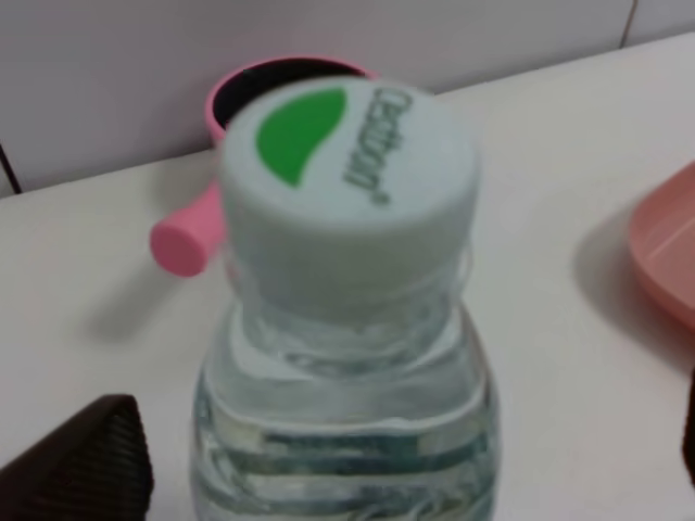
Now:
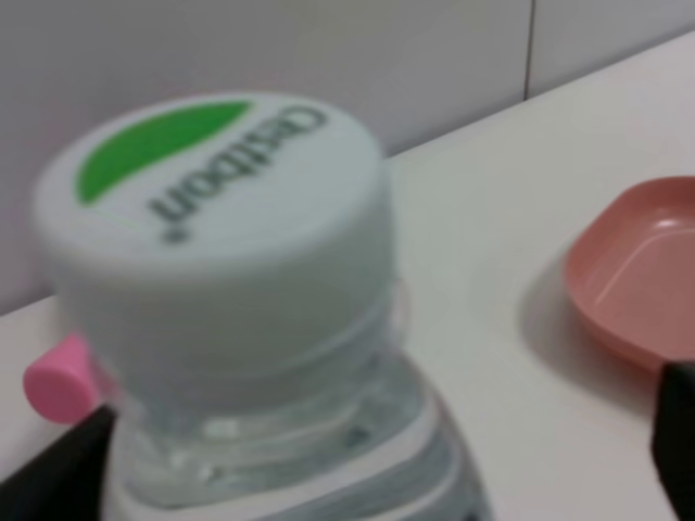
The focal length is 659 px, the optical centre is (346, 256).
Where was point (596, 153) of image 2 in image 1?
[683, 114]
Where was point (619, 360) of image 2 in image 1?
[663, 314]
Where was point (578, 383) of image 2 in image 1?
[620, 328]
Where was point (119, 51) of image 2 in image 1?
out of view
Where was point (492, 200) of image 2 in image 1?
[570, 145]
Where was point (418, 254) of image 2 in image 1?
[490, 187]
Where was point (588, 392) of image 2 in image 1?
[628, 336]
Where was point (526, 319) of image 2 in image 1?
[582, 263]
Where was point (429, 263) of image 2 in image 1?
[499, 197]
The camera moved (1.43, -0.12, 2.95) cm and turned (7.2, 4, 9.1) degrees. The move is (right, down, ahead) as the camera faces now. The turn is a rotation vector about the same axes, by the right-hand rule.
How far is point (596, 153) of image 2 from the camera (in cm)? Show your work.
Match in image 1: (683, 114)
Lens distortion: small
Without the rotation = (683, 114) rotated by (-7.2, -4, -9.1) degrees = (602, 157)
Parallax in x = 602 - 596 = 6 px, too small to triangulate
Depth ≈ 50.1 cm
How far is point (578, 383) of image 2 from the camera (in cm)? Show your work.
Match in image 1: (620, 328)
Lens distortion: small
Without the rotation = (620, 328) rotated by (-7.2, -4, -9.1) degrees = (586, 369)
Parallax in y = 369 - 383 = -14 px
Pixels from centre = 369 - 256 = 113 px
Depth = (focal length × move down - pixels from centre × move ahead) / parallax = (659 × (-0.12) - 113 × 2.95) / (-14) = (-79.08 - 333.35) / (-14) = -412.43 / (-14) = 29.5 cm
